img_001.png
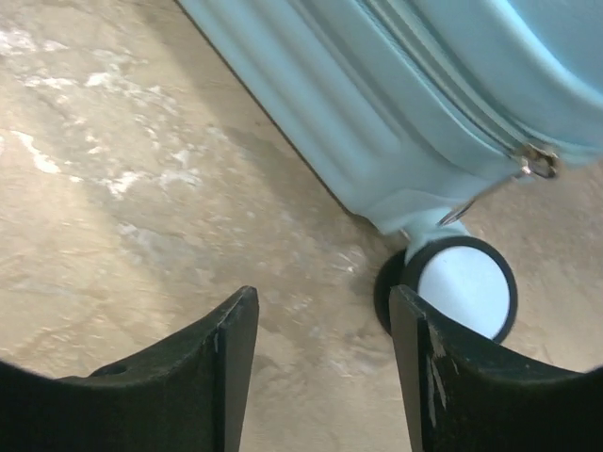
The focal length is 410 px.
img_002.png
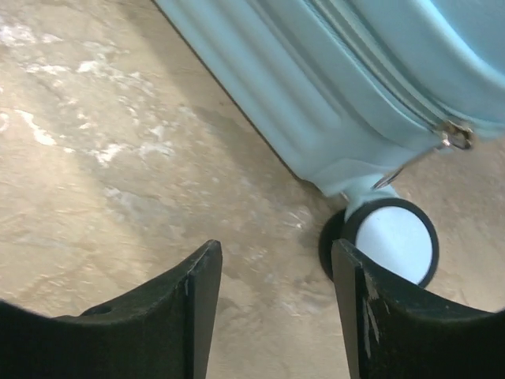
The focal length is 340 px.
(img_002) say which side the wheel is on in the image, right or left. right
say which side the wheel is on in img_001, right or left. right
